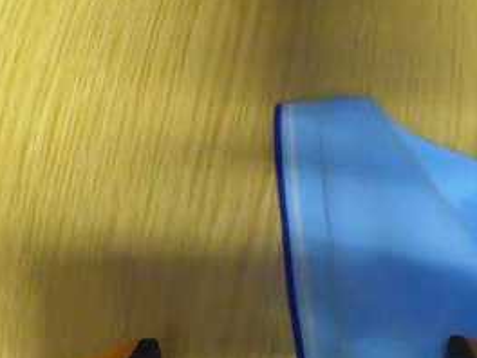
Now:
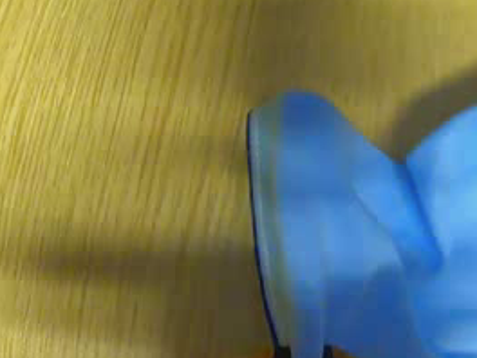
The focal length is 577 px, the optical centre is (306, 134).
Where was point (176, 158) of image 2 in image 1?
[234, 158]
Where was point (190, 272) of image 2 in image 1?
[250, 286]
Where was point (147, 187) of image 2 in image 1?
[201, 190]
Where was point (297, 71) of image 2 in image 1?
[369, 60]
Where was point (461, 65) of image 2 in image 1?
out of view
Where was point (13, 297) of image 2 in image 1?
[46, 314]
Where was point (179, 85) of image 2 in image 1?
[237, 76]
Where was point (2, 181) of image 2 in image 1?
[34, 184]
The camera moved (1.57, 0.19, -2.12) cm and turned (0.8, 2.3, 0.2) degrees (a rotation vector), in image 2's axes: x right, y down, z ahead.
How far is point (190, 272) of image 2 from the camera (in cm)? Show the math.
Match in image 1: (250, 286)
Lens distortion: too large to triangulate
Estimated depth ≈ 18.3 cm
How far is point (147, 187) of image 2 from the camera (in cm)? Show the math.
Match in image 1: (201, 190)
Lens distortion: too large to triangulate
Estimated depth ≈ 19.1 cm
